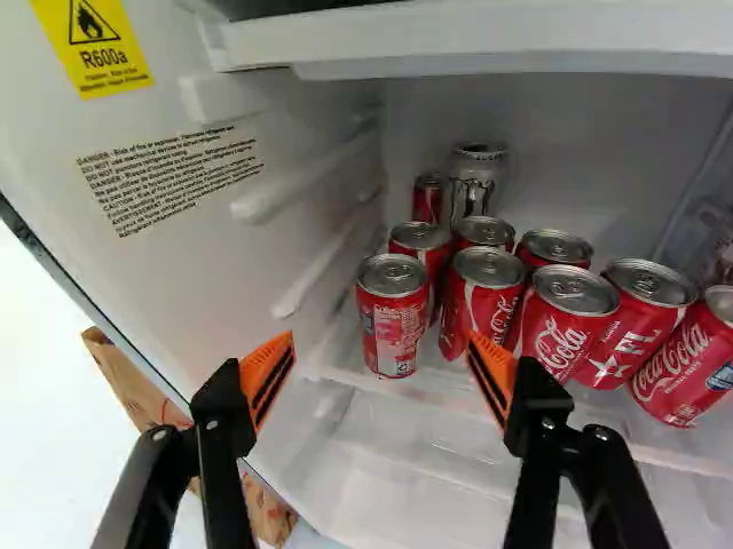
The side wall located at [235, 229] and point [147, 133] differ in depth, and the closer of them is point [147, 133].
The picture puts point [410, 302] at a depth of 19.0cm.
The estimated depth of point [305, 110] from the camera is 19.7cm.
The estimated depth of point [559, 345] from the camera is 18.7cm.
Along the camera's viewing axis, point [416, 347] is 22.2cm out.
Point [665, 310] has a depth from the camera of 17.3cm.
The estimated depth of point [218, 350] from the camera is 16.2cm.
